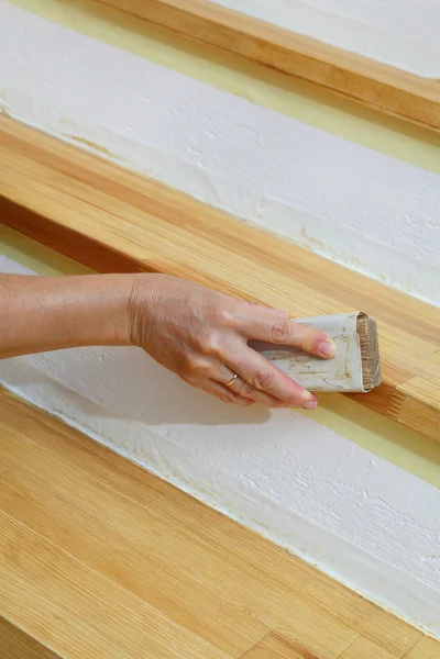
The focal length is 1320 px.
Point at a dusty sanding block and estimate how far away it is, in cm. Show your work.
Pixel: (345, 360)
Edge pixels: (270, 360), (377, 349)
Size in pixels = √((377 − 270)² + (360 − 349)²) = 108 px
Actual size ≈ 9.5 cm
Depth = focal length × actual size ÷ size in pixels = 1320 × 9.5 ÷ 108 = 116.1 cm
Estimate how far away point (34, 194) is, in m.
1.382
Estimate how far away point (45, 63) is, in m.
1.565
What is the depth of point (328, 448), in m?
1.260
